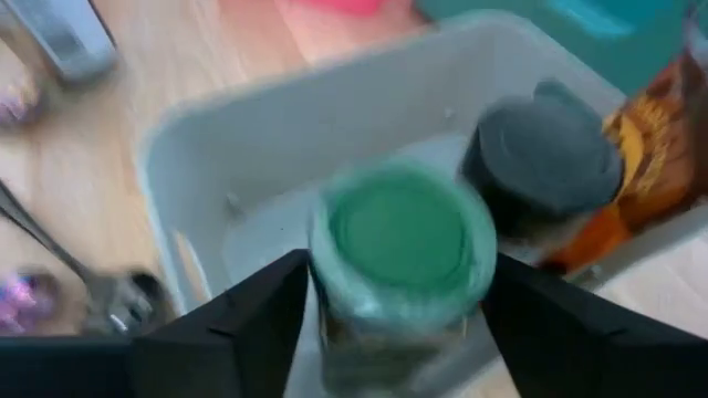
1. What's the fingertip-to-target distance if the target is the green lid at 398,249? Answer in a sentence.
From the end effector fingertips to the green lid at 398,249 it is 2.6 centimetres.
